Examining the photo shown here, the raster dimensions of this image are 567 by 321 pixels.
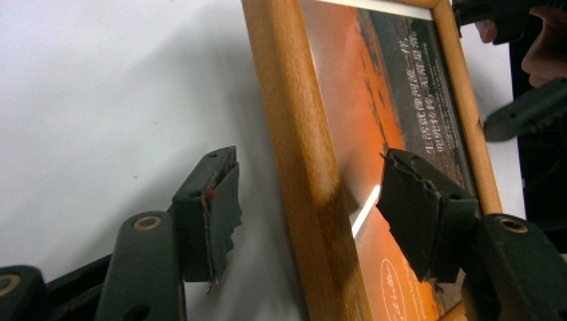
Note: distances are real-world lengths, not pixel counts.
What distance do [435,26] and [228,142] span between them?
0.128 m

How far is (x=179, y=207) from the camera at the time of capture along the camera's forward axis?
6.9cm

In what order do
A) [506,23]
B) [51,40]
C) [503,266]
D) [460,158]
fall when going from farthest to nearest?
[506,23], [460,158], [51,40], [503,266]

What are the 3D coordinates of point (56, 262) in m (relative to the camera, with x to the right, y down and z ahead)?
(-0.070, 0.032, 0.089)

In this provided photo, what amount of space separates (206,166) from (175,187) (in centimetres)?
3.8

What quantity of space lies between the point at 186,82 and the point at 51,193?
0.230 feet

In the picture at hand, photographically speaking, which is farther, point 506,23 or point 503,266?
point 506,23

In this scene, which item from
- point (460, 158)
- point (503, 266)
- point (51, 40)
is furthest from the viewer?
point (460, 158)

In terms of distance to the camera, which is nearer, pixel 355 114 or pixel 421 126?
pixel 355 114

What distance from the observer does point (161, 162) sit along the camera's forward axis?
0.116 m

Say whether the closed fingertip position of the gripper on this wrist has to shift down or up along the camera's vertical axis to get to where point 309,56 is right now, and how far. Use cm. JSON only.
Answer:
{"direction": "up", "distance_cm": 3.8}

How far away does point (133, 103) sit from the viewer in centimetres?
12.1

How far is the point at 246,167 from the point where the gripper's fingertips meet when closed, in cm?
3.2

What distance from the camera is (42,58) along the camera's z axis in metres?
0.112

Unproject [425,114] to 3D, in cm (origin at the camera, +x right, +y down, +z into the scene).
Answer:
(6.6, -2.2, 13.4)

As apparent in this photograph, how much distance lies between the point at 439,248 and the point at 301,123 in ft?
0.154

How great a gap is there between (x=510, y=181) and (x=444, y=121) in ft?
0.440

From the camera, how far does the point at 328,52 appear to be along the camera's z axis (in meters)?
0.100

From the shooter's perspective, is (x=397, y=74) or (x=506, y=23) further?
(x=506, y=23)

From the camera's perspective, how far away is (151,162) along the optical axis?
0.114 m

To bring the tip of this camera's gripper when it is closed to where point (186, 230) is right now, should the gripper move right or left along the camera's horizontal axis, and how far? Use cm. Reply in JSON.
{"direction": "left", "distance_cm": 3.3}

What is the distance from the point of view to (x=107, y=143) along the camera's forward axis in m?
0.110

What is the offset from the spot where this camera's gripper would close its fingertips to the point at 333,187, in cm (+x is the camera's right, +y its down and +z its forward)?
(0.5, 0.0, -3.1)

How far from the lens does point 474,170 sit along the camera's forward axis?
0.144 meters

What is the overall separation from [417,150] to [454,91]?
57 millimetres

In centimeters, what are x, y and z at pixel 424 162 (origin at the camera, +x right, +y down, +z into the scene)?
(4.0, 0.0, 8.3)

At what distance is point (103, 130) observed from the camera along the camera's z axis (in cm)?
11.1
